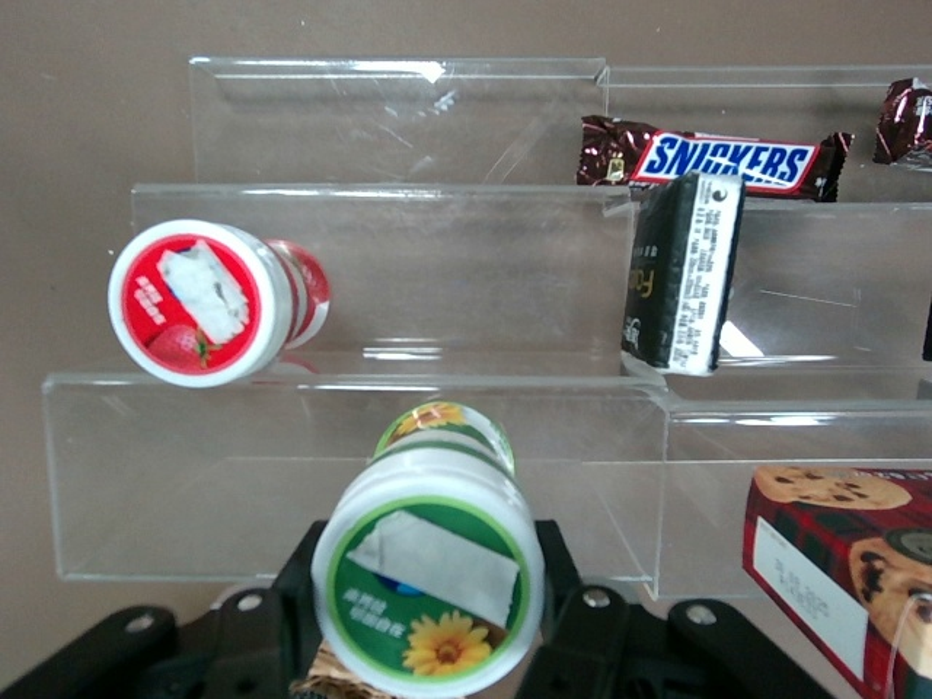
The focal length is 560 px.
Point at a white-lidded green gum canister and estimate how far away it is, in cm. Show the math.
Position in the image: (428, 561)
Opposite edges: (313, 582), (533, 527)
Apparent size = √((533 - 313)² + (582 - 527)²) = 227 px
True size ≈ 5.0 cm
Distance = focal length · true size / apparent size = 560 · 5.0 / 227 = 12.3 cm
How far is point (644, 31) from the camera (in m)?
0.333
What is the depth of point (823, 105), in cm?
33.8
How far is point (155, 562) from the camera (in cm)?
22.4
